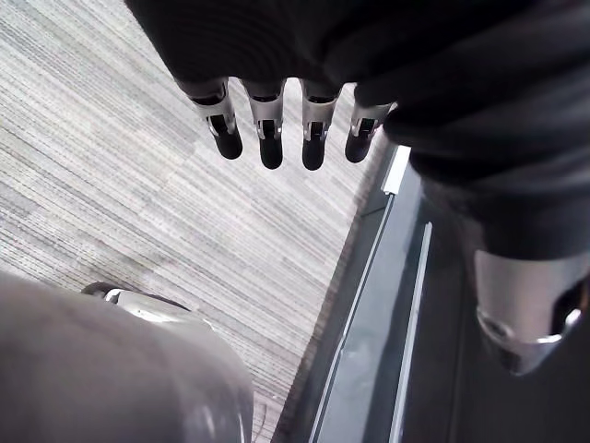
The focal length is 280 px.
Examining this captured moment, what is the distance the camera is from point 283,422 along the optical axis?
56.9 centimetres

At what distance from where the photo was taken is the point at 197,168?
620mm

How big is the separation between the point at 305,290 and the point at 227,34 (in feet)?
2.122

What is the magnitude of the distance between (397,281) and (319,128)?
574 millimetres

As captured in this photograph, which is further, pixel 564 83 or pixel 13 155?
pixel 13 155

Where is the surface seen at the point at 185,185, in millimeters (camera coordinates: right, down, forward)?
(-251, -95, 598)

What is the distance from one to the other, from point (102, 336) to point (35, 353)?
23 millimetres

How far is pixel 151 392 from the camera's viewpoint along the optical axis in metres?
0.108

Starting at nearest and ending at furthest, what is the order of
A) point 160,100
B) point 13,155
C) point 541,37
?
point 541,37 < point 13,155 < point 160,100

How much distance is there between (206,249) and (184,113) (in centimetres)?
31.5

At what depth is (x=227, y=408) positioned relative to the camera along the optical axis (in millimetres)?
161

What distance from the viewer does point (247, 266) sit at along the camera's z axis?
62.3 cm

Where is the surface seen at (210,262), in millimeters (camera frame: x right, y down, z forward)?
(-194, 68, 584)

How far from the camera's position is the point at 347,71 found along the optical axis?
0.064 meters

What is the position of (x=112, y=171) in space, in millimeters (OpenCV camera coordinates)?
(-362, -111, 533)

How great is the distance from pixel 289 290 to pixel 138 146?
0.440 metres

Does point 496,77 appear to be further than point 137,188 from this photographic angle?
No

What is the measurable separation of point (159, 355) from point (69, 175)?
20.88 inches

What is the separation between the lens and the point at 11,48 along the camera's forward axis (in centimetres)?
49.3

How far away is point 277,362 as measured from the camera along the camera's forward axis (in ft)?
1.970

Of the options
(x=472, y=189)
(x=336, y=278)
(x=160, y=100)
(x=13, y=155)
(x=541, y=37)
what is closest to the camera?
(x=541, y=37)

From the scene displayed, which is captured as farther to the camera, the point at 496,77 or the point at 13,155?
the point at 13,155

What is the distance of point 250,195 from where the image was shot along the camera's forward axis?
0.673 m
